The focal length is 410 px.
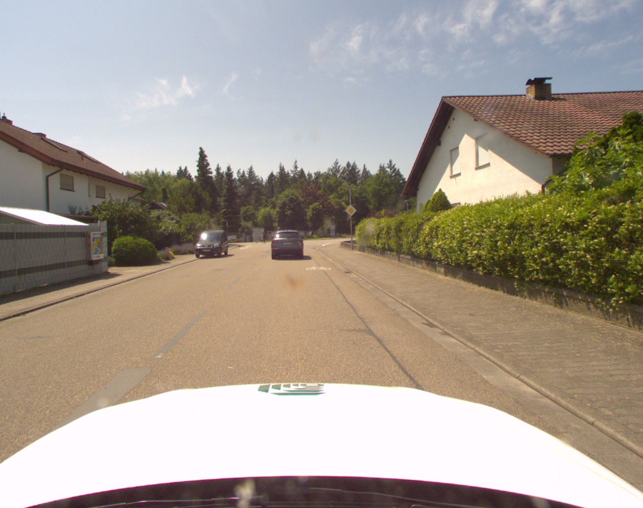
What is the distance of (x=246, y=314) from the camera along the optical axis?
24.7 feet

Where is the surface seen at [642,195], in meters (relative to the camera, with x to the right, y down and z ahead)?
(4.29, -0.80, 5.86)

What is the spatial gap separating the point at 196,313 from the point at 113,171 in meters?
27.8

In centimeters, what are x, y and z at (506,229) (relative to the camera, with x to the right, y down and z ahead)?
(363, -51, 845)

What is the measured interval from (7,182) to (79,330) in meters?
17.9

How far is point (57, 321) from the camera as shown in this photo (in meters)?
7.16

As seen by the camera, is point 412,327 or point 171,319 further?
point 171,319

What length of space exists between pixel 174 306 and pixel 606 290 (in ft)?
24.5

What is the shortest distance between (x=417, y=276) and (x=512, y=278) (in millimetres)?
4044

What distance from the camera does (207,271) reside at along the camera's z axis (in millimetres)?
16157

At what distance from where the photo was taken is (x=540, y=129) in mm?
14816

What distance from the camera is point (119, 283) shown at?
13022mm

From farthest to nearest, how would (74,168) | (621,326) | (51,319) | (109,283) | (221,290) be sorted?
(74,168) > (109,283) > (221,290) > (51,319) > (621,326)

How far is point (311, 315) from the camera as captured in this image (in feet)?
24.3

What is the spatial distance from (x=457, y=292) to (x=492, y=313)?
2.20 meters

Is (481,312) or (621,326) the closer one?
(621,326)

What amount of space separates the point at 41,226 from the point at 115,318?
319 inches

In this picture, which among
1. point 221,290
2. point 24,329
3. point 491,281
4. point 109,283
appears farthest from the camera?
point 109,283

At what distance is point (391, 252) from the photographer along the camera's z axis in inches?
739

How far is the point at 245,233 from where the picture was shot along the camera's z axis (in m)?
68.4

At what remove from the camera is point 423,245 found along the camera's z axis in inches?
536

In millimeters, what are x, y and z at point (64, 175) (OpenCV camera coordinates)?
(-14523, -4364, 21419)

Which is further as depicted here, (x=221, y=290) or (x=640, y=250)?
(x=221, y=290)
